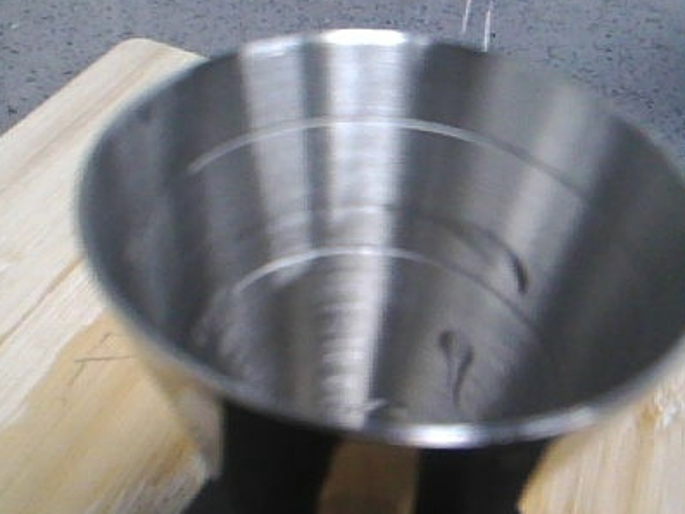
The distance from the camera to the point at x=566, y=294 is 4 inches.
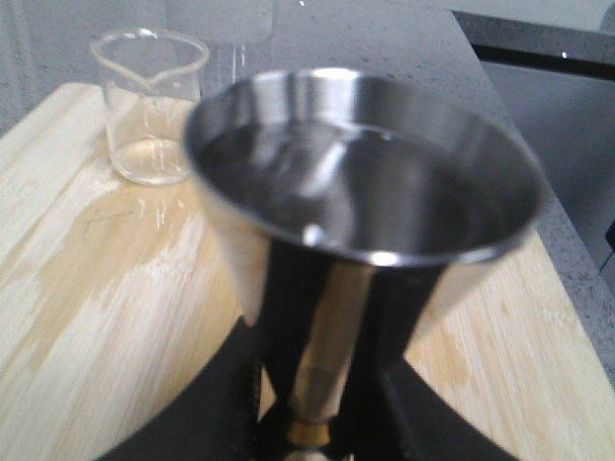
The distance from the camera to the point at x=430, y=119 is 4 inches.
